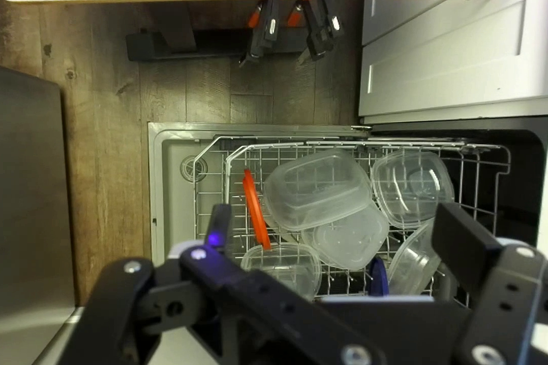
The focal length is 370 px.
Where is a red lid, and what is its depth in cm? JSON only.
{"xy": [255, 209], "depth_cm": 64.5}
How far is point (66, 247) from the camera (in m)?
1.208
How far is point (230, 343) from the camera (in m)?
0.098
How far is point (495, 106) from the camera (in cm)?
65.4
